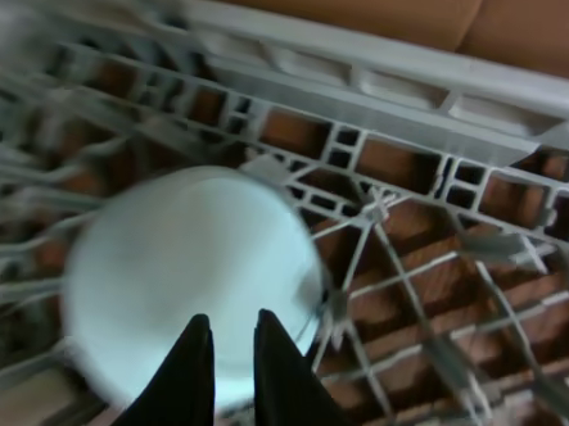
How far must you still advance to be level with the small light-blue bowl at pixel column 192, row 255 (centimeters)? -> 8.3 cm
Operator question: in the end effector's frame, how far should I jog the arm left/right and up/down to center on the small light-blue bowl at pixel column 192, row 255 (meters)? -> Left 0.015 m and down 0.029 m
